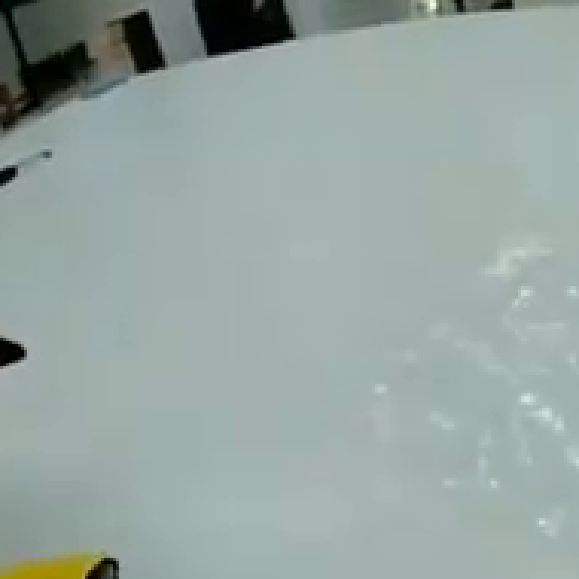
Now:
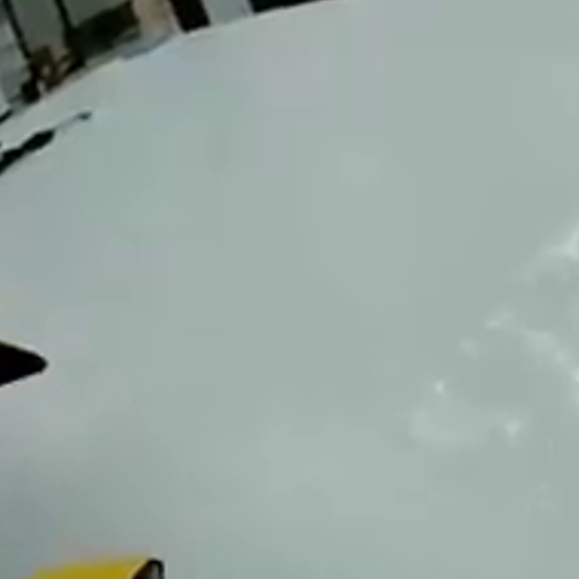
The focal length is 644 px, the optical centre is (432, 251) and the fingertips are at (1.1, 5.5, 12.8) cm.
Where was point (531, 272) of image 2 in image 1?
[481, 296]
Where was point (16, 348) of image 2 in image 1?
[0, 339]
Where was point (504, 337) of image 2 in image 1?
[457, 355]
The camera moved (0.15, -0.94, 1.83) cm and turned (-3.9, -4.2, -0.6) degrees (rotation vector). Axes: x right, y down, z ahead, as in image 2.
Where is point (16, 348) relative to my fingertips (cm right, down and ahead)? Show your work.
Match in image 1: (0, 339)
Lens distortion: too large to triangulate
Depth ≈ 25.5 cm
Right of the camera ≈ -19.6 cm
Down from the camera ≈ 4.6 cm
From the fingertips = (right, down, depth) - fingertips = (-19.6, 4.6, 25.5) - (1.1, 5.5, 12.8) = (-20.7, -0.9, 12.7) cm
Would closing now pinch that exact spot? no
